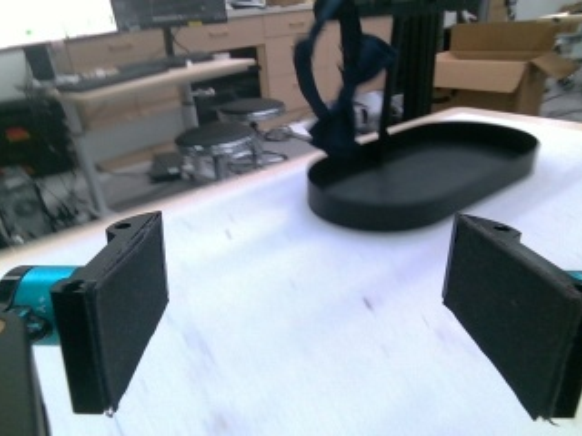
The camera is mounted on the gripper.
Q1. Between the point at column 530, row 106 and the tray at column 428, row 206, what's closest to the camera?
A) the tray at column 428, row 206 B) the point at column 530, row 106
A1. A) the tray at column 428, row 206

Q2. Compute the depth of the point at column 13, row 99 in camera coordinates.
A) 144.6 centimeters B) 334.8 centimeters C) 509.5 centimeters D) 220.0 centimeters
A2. D) 220.0 centimeters

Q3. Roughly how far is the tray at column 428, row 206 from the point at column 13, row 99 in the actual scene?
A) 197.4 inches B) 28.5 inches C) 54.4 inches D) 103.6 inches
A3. D) 103.6 inches

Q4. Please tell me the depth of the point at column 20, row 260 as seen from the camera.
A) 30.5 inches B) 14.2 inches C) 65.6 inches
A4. B) 14.2 inches

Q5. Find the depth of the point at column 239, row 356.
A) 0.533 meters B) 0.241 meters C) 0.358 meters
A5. B) 0.241 meters

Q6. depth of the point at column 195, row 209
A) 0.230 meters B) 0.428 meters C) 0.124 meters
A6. B) 0.428 meters

